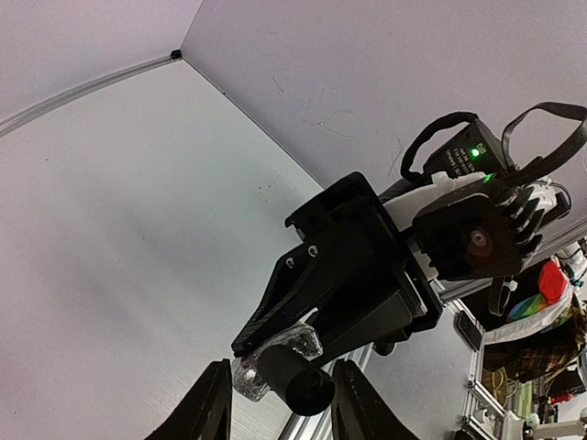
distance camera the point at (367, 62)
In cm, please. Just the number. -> 59.3
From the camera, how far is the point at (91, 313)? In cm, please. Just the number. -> 36.7
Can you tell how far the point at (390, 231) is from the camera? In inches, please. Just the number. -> 6.3
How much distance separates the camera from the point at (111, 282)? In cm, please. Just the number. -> 40.5
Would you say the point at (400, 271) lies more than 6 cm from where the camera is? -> Yes
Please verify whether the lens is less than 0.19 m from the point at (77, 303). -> No
